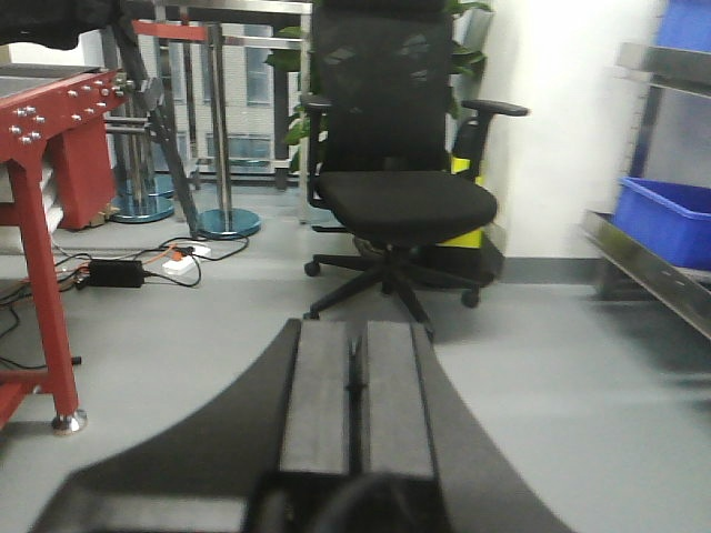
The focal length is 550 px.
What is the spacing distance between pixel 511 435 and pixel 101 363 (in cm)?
111.7

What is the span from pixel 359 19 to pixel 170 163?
2.721ft

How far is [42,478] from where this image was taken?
3.860 feet

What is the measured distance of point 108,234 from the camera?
2.388m

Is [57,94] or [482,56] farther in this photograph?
[482,56]

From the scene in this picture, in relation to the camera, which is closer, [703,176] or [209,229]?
[703,176]

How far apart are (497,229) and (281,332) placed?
2.111 m

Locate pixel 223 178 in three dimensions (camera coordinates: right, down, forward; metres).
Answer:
(-0.513, -0.270, 2.375)

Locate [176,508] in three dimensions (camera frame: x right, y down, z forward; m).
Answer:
(-0.018, 0.029, 0.060)

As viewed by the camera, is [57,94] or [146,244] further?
[146,244]

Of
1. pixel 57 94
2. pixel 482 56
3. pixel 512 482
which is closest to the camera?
pixel 512 482

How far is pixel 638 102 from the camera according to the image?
182.1 centimetres

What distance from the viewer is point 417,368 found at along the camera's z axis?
0.099 m

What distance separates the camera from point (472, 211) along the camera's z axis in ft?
4.978

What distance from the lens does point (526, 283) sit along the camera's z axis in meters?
2.112

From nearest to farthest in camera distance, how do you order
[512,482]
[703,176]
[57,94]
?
1. [512,482]
2. [57,94]
3. [703,176]

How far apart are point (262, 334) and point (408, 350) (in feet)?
5.439

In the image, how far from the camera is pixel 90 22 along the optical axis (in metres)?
1.262

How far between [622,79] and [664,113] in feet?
0.675

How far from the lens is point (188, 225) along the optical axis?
2.543 metres

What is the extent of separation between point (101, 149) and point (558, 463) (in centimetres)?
137.2

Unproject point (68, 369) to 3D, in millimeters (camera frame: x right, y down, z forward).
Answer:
(-631, 297, 1273)

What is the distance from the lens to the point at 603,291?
2.028 metres
